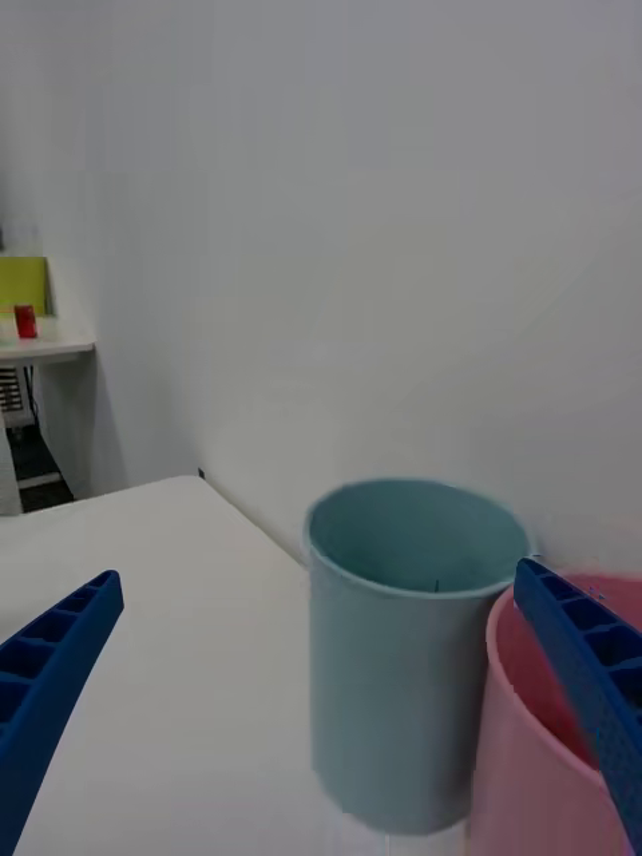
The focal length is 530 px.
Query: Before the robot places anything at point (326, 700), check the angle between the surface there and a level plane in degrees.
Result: ~88 deg
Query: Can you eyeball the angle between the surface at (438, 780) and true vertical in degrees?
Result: ~2 deg
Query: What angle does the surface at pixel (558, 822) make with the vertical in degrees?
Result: ~4 deg
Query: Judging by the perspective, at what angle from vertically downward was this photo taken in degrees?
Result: ~70 deg
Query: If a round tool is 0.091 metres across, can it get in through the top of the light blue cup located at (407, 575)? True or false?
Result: True
